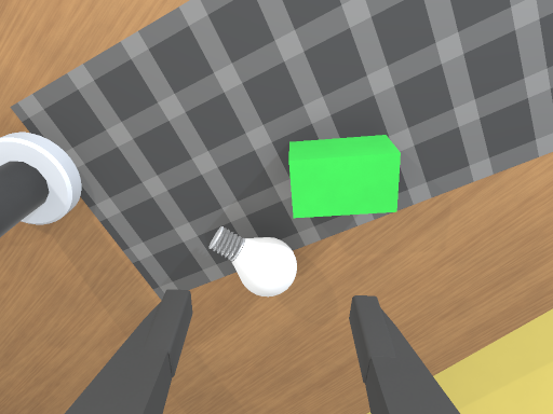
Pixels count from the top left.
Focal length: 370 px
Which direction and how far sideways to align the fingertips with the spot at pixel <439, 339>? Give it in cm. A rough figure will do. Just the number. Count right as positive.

19

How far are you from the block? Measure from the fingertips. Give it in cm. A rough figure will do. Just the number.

18

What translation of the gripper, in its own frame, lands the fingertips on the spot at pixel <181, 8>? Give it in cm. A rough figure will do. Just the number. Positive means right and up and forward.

[-8, 11, 22]

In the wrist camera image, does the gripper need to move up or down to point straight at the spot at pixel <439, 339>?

down

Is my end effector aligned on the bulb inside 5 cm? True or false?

False.

